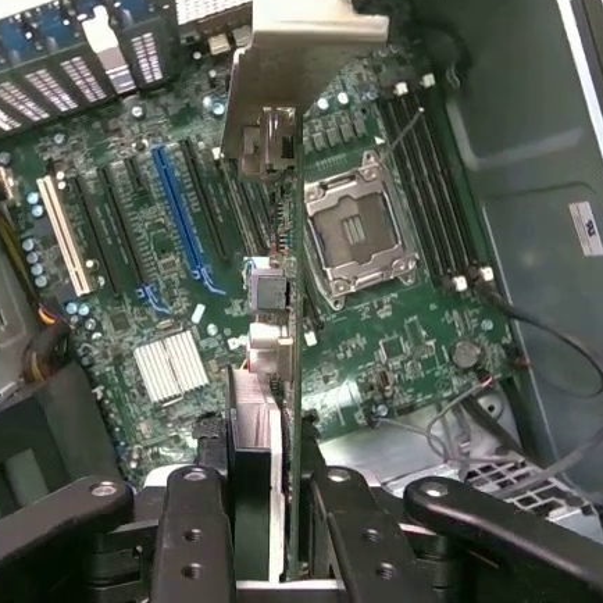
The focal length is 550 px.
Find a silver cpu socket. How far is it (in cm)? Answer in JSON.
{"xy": [361, 242], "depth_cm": 39.8}
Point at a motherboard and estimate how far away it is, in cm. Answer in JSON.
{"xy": [143, 228], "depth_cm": 39.4}
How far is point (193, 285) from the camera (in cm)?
39.8
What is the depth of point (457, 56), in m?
0.361
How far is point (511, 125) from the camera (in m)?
0.329
